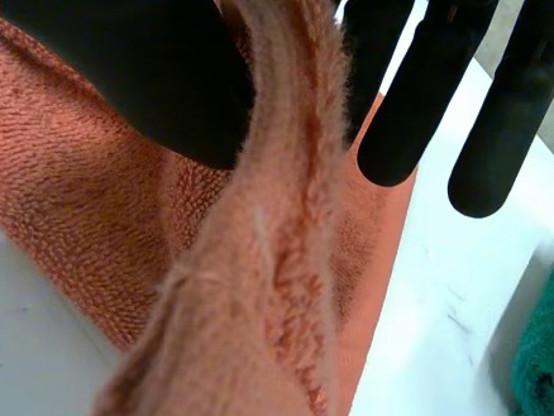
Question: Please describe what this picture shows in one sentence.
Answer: The picture shows a close view of black robotic gripper fingers at an orange terry towel over a white surface, with a green fabric-like item partly visible at the right edge.

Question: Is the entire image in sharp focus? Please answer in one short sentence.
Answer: No, the portion of the fabric nearest the camera is blurred.

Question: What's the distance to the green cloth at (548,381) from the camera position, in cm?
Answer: 21.1 centimeters

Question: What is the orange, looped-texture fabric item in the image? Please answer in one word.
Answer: Towel

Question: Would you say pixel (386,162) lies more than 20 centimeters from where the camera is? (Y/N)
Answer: N

